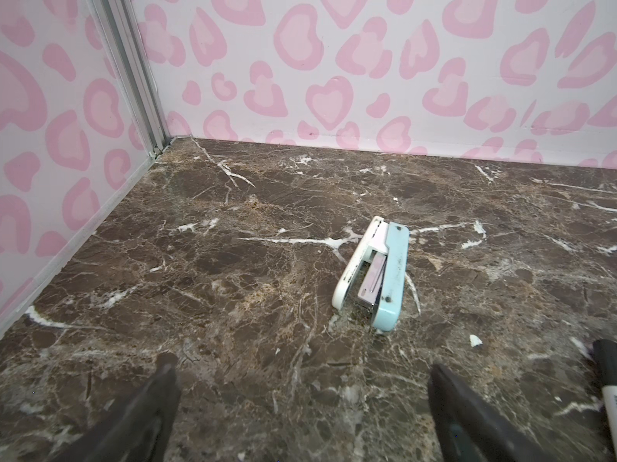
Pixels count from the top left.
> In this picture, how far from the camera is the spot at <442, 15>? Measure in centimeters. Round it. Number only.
34
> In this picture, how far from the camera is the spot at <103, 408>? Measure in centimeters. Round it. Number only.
16
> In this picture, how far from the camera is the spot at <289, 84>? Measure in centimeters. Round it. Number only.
40
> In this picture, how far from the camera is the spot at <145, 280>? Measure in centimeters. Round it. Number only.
23
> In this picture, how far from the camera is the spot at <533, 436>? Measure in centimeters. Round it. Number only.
17
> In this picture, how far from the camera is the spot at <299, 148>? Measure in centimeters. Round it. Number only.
42
